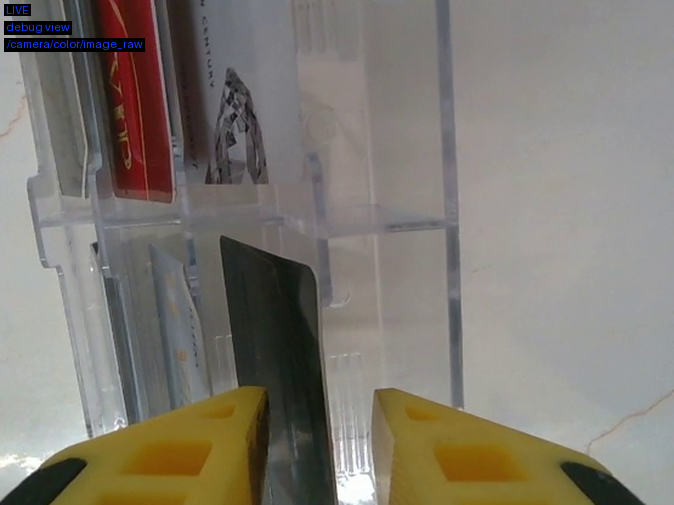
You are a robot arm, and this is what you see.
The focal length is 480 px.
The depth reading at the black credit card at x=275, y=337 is 95 millimetres.
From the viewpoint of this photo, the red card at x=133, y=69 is 103 millimetres away.
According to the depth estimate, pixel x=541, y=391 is 201 millimetres from the camera.
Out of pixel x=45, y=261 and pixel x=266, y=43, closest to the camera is pixel x=266, y=43.
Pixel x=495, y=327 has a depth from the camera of 192 millimetres.
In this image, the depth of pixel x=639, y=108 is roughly 183 millimetres.
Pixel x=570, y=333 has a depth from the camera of 198 millimetres.
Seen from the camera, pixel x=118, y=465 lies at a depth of 63 millimetres.
